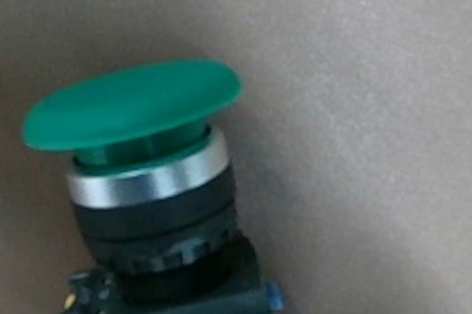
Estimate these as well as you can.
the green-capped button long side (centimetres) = 4
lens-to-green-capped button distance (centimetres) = 13
